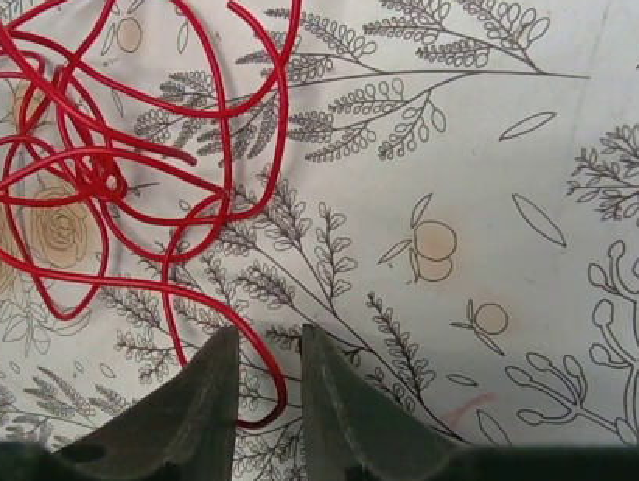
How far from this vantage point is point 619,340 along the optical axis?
0.398 feet

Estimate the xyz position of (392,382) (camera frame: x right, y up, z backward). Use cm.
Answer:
(1.7, -3.3, -14.4)

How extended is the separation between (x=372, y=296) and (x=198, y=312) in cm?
5.3

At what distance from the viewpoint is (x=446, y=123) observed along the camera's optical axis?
130 millimetres

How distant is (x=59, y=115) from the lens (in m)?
0.18

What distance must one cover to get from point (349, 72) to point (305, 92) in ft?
0.04

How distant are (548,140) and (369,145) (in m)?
0.04

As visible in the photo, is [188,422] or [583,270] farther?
[583,270]

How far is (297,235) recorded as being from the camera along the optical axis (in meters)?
0.15

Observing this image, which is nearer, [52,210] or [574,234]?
[574,234]

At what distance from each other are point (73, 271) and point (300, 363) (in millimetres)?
83

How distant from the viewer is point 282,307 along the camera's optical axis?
15.5 centimetres

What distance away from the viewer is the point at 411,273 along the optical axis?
0.454 ft

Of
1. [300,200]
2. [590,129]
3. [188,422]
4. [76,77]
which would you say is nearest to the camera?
[188,422]

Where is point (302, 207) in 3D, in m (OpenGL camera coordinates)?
(-0.004, 0.008, -0.148)

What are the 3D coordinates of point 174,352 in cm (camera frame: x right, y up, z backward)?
(-4.2, -3.3, -17.4)

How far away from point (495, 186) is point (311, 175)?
0.138 feet

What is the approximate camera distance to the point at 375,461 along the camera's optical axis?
70 mm

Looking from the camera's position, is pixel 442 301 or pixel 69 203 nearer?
pixel 442 301

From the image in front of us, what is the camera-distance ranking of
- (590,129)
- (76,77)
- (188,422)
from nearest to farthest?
(188,422) < (590,129) < (76,77)

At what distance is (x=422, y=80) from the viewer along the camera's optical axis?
0.430ft

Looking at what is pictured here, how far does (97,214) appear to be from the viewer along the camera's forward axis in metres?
0.18
